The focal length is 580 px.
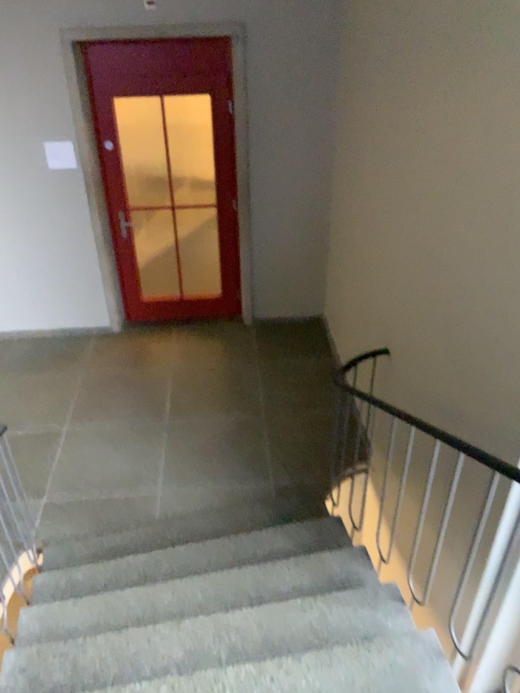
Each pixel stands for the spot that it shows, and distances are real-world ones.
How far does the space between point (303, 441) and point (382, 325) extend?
1084 millimetres

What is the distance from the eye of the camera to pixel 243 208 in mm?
4887

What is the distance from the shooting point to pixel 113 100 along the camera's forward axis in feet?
14.8

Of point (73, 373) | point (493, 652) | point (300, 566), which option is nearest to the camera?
point (493, 652)

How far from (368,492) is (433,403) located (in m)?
0.97

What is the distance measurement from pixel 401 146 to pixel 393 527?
209 cm

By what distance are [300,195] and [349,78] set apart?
3.59 feet

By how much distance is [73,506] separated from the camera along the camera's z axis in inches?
143

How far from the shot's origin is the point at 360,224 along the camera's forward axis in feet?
12.8

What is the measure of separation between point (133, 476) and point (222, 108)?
286cm

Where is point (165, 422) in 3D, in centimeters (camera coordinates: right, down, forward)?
(-69, 62, 430)

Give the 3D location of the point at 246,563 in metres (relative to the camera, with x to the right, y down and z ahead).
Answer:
(-0.06, 1.10, 2.85)

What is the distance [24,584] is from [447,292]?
221cm

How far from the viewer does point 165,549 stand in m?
3.10

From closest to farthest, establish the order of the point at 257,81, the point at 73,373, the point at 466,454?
the point at 466,454
the point at 257,81
the point at 73,373

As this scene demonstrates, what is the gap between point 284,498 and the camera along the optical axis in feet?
11.7

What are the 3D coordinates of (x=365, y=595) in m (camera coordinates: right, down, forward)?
(0.46, 1.10, 2.49)

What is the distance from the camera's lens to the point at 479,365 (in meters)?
2.22

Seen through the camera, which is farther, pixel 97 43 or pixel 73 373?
pixel 73 373

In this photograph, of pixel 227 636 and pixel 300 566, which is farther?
pixel 300 566

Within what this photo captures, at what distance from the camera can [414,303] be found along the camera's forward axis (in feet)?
9.56

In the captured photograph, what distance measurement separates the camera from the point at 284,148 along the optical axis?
15.2 ft

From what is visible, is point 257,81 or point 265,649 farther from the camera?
point 257,81
